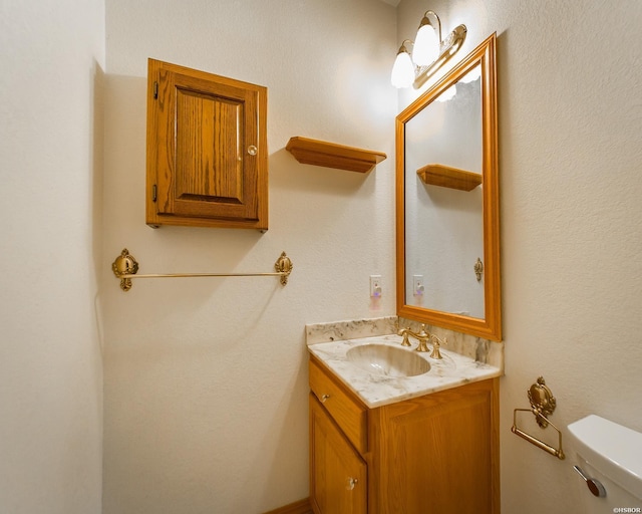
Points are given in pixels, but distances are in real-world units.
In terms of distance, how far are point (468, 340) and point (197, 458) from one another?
1.21m

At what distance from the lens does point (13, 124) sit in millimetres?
486

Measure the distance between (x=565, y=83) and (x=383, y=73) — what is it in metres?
0.90

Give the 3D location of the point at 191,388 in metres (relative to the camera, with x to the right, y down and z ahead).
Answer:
(-0.53, 0.54, 1.02)

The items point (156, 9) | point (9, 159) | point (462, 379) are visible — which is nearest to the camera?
point (9, 159)

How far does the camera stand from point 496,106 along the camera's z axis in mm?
892

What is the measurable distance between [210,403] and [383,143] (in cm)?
152

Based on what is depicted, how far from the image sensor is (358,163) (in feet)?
3.99

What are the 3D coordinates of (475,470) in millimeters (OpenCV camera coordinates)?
(540, 742, 867)

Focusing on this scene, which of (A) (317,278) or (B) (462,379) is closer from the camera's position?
(B) (462,379)

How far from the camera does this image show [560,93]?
734 millimetres

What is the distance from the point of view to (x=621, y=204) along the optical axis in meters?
0.62

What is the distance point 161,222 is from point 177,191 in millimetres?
122

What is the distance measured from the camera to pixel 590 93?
26.5 inches

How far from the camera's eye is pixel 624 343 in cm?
62

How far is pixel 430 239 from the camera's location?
1229mm

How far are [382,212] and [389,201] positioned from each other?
0.26ft

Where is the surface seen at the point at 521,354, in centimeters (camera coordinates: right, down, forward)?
(67, 33, 84)

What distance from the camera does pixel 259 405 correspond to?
3.67ft

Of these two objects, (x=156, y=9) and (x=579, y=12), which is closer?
(x=579, y=12)

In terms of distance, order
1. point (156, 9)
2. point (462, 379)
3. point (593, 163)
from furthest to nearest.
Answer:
point (156, 9), point (462, 379), point (593, 163)

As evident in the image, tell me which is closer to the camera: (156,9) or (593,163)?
(593,163)

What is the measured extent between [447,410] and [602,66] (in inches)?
42.0
